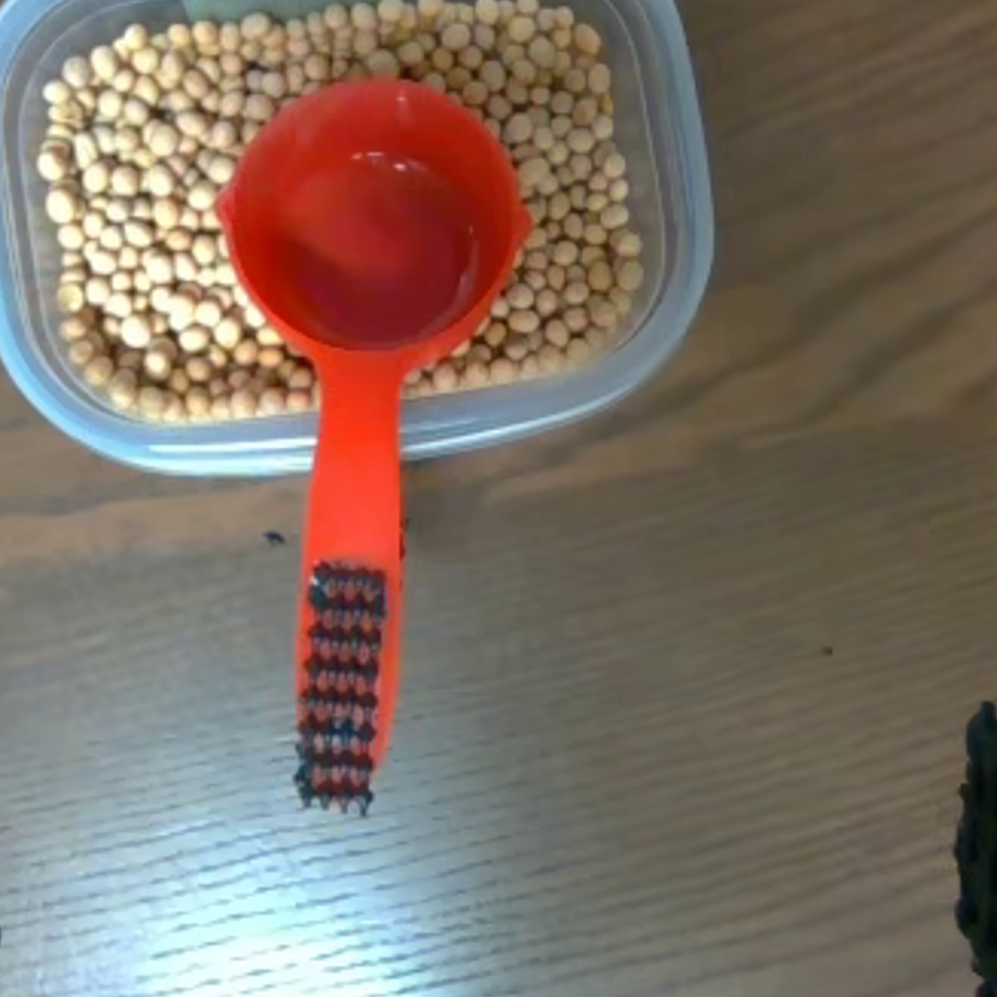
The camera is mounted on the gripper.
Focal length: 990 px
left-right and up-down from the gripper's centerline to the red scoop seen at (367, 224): left 0.6 in, up 1.3 in
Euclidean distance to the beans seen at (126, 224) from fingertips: 7.2 in
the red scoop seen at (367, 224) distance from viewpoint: 8.8 in
